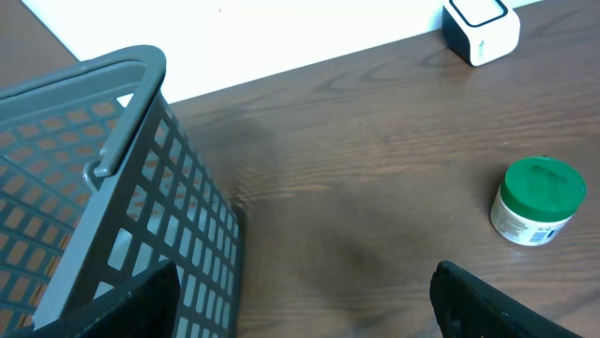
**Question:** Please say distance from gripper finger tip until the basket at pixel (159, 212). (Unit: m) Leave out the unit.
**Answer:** 0.21

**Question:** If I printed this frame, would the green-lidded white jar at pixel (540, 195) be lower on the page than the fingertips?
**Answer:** no

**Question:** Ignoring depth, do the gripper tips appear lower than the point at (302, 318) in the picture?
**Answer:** no

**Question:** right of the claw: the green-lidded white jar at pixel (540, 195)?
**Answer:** yes

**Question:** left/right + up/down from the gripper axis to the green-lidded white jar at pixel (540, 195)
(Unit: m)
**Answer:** right: 0.23, down: 0.08

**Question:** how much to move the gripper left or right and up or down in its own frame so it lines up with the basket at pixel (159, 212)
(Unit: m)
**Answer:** left: 0.12, down: 0.08

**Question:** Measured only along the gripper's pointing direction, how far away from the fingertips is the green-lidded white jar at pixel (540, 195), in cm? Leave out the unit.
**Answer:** 18

